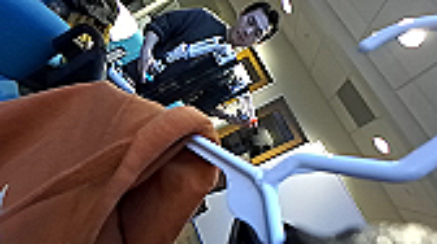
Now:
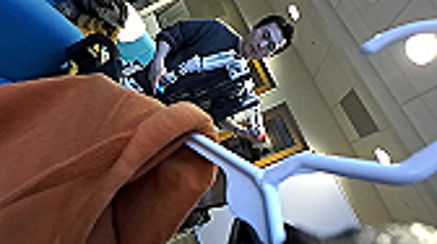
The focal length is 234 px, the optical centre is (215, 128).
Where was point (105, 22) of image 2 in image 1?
[96, 19]
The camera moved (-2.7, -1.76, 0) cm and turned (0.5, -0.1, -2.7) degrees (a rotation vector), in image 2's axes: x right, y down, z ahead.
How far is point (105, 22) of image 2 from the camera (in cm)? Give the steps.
Same point in image 1: (96, 19)
Lens distortion: small
Without the rotation = (96, 19) rotated by (-0.5, 0.1, 2.7) degrees = (102, 16)
Parallax in y = 16 − 22 = -6 px, too small to triangulate
Depth ≈ 151.0 cm
